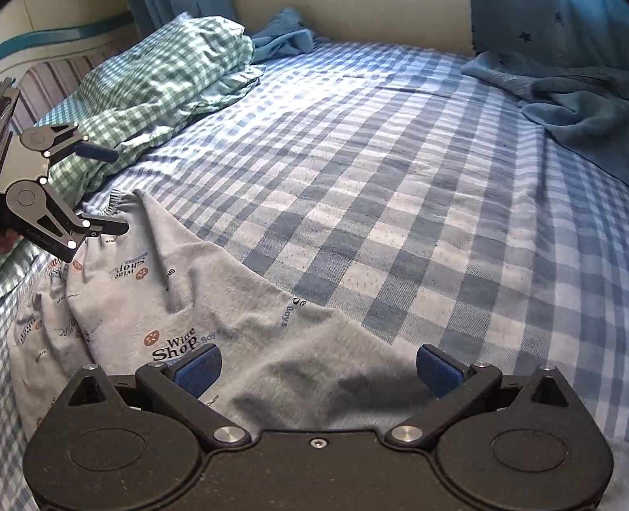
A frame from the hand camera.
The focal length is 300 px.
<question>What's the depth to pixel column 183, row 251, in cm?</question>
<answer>30.5</answer>
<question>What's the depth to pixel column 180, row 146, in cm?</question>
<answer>47.3</answer>
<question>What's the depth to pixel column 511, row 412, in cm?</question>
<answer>5.4</answer>
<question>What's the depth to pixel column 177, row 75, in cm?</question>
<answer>45.9</answer>
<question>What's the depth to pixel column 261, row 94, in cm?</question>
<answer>54.9</answer>
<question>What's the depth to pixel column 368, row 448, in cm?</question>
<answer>5.0</answer>
